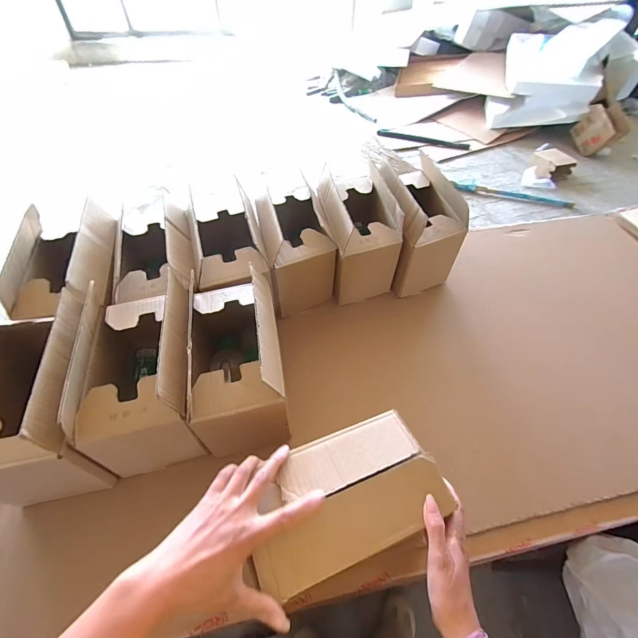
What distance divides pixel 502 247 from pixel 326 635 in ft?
4.021

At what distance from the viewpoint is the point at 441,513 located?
0.377 meters

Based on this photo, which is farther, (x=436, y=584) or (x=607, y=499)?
(x=607, y=499)

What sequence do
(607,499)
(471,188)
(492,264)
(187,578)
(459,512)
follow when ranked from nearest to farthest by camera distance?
(187,578) < (459,512) < (607,499) < (492,264) < (471,188)

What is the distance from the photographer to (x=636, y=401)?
70.8 cm

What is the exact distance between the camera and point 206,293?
1.891 feet

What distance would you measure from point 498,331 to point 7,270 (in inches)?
42.35

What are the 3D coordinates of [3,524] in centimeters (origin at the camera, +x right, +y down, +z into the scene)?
(-45.6, 29.6, 49.6)

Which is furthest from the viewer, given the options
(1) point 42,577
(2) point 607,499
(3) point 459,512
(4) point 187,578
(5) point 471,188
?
(5) point 471,188

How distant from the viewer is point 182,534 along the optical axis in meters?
0.321

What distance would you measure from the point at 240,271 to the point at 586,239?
901 millimetres

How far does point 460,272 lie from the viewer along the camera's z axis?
101.0 centimetres

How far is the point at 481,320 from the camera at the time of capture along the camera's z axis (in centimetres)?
96.3

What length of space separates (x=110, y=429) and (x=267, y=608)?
277mm

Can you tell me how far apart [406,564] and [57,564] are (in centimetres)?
49.8

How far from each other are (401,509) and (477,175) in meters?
2.691

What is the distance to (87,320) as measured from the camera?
47.2 centimetres

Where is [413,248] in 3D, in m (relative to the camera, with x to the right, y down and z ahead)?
(0.185, -0.139, 0.651)

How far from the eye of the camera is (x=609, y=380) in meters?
0.789

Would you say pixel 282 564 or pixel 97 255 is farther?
pixel 97 255

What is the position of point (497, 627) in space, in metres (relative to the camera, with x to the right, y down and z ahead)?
(0.544, 0.941, 1.027)

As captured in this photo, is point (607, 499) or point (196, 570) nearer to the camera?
point (196, 570)

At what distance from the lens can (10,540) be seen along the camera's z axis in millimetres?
487
